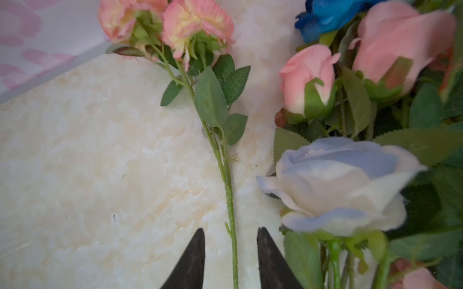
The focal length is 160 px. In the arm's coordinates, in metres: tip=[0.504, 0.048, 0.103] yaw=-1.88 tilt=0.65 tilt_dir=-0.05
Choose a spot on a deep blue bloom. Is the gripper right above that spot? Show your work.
Deep blue bloom: at (326, 15)
Spot straight below the gripper: (243, 207)
Gap right in the image ≈ 0.079 m
Gap up in the image ≈ 0.158 m
Image right, in the arm's axes = (cos(yaw), sin(yaw)) = (cos(-1.88), sin(-1.88)) = (-0.304, -0.953)
Image up, in the arm's axes = (-sin(yaw), cos(yaw)) = (0.953, -0.304)
Move = gap right × image right + gap up × image up = 0.079 × (-0.304, -0.953) + 0.158 × (0.953, -0.304) = (0.127, -0.123) m
Goal = tip + move = (0.504, 0.048) + (0.127, -0.123) = (0.631, -0.075) m
Length of the move = √(0.127² + (-0.123)²) = 0.177 m
Lined up (within 0.02 m)? 0.177 ≥ 0.02, so no
